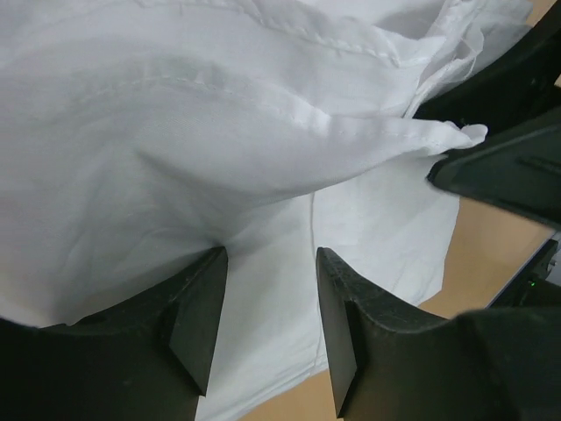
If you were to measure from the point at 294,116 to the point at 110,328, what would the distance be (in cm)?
9.9

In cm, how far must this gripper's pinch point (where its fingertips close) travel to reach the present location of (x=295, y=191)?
2.9

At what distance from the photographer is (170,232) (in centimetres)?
12.8

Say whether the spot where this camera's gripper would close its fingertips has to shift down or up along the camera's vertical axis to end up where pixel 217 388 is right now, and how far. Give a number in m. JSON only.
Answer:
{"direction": "down", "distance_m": 0.067}

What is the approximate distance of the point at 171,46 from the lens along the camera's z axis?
104 millimetres

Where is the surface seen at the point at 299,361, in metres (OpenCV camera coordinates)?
(0.009, 0.083, 0.195)

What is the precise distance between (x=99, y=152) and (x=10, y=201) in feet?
0.086

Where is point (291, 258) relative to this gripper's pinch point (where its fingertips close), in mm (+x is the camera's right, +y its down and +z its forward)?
(10, 5, 19)

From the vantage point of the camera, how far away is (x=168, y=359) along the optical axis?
0.080m

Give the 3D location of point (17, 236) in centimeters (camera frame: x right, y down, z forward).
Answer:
(-7.6, 0.6, 9.7)

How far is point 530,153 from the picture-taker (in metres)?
0.147

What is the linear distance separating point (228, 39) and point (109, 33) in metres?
0.037

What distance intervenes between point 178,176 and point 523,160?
0.478 feet

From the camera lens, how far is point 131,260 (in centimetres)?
12.2

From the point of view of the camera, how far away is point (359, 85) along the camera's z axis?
15.0cm

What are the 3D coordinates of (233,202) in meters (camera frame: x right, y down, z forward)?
(-0.020, -0.005, 0.137)

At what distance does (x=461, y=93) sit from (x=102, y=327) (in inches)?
7.76

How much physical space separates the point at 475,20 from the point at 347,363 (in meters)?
0.190

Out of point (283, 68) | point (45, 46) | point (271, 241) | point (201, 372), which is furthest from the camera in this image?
point (271, 241)

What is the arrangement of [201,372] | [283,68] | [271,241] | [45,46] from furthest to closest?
1. [271,241]
2. [283,68]
3. [201,372]
4. [45,46]

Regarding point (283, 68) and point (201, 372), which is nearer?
point (201, 372)

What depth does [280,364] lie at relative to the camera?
7.29 inches

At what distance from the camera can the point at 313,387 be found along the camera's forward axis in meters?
0.238

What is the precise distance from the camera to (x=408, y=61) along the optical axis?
0.161 metres

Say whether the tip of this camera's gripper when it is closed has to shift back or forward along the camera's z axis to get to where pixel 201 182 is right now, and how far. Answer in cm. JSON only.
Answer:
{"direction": "back", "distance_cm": 2.5}

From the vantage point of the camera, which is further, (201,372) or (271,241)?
(271,241)
